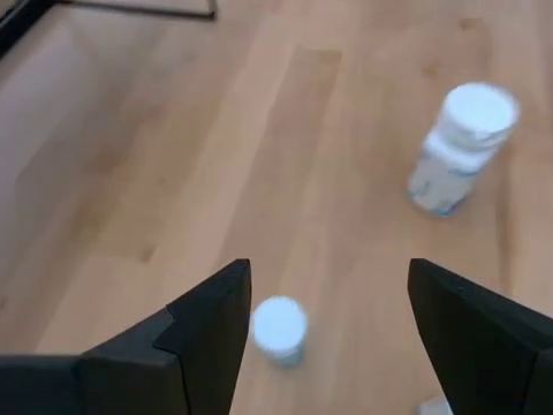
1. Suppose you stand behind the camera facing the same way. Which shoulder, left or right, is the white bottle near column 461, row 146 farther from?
Left
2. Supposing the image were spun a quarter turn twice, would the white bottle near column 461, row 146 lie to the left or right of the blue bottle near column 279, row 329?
Left
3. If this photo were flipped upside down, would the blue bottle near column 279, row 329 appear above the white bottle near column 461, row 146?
Yes
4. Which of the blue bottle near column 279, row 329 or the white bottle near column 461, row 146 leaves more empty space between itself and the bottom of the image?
The white bottle
